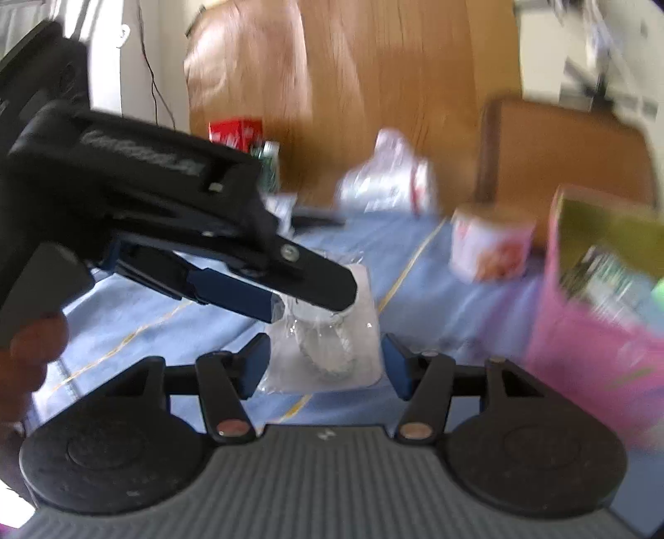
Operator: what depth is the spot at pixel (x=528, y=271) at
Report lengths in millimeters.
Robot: 270 millimeters
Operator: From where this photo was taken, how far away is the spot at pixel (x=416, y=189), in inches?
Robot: 17.8 inches
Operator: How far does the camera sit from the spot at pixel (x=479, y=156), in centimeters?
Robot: 45.8 centimeters
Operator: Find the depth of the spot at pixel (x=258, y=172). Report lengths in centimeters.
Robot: 7.9 centimeters
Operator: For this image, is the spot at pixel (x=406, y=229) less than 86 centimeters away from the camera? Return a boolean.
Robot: true
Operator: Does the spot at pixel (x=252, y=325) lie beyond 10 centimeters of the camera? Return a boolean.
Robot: true
